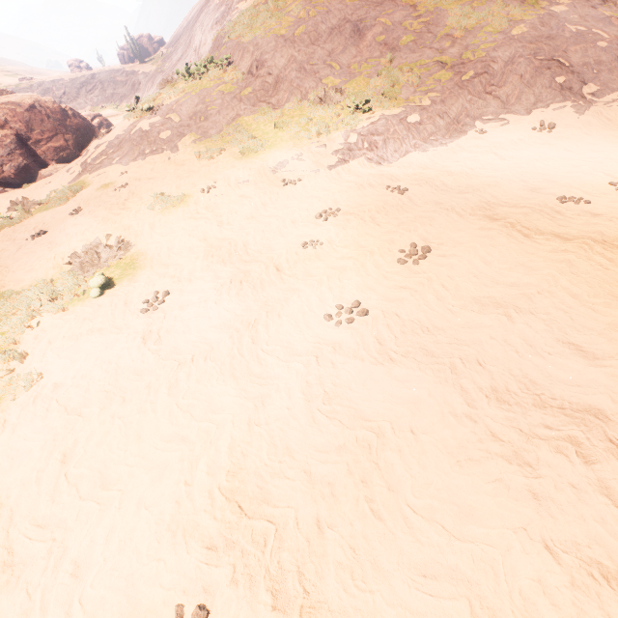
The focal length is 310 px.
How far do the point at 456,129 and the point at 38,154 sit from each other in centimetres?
1790

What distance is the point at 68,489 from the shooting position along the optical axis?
11.7ft

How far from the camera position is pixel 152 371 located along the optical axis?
15.8 ft

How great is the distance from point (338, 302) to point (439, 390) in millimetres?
2199

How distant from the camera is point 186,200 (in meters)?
8.95

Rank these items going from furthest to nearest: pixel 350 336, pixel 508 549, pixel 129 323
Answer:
pixel 129 323 > pixel 350 336 > pixel 508 549

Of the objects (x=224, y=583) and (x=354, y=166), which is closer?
(x=224, y=583)

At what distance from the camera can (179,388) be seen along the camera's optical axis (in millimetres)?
4484

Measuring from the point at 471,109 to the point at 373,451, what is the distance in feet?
42.3

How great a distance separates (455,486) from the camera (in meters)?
3.09

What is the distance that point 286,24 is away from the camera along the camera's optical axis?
13195 mm

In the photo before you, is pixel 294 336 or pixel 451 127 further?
pixel 451 127

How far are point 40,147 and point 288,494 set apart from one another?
18602mm

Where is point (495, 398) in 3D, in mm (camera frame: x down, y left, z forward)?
(1077, -2253, 3727)

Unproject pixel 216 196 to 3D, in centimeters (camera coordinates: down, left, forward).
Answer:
(-326, 267, 895)

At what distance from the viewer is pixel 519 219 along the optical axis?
6781 mm

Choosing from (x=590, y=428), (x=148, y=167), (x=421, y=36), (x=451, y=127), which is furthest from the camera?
(x=421, y=36)

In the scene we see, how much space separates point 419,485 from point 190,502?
7.88 ft

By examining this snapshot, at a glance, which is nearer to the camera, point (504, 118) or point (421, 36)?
point (504, 118)

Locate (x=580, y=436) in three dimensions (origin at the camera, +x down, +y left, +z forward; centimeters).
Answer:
(135, -287, 326)

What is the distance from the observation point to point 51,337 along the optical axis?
578 centimetres

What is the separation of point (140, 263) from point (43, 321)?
2.20 metres

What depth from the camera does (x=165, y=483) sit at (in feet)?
11.4
